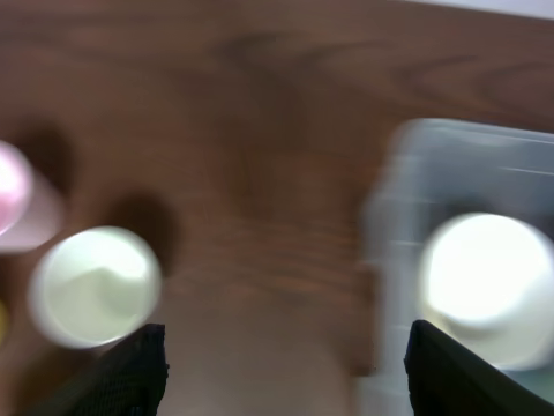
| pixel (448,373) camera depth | 7.2 cm. |
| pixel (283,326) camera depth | 34.2 cm. |
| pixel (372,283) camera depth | 35.9 cm. |
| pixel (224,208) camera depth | 36.2 cm. |
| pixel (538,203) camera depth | 35.7 cm. |
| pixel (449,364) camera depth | 7.1 cm. |
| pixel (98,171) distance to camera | 35.8 cm. |
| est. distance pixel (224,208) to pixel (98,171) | 12.5 cm. |
